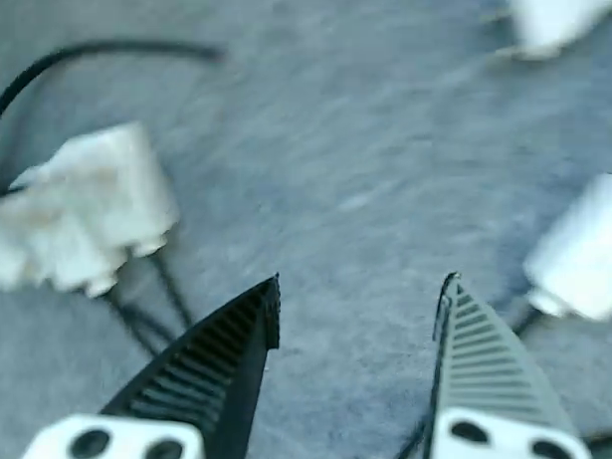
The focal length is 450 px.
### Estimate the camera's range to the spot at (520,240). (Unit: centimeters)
Depth: 18.8 centimeters.

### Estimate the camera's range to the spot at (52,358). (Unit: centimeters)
Depth: 25.0 centimeters.

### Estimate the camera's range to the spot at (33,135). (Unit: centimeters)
Depth: 20.9 centimeters.

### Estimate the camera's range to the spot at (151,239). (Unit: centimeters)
Depth: 21.7 centimeters.

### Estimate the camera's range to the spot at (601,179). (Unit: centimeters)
Depth: 17.4 centimeters.

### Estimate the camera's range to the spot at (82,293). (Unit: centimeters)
Depth: 23.4 centimeters.

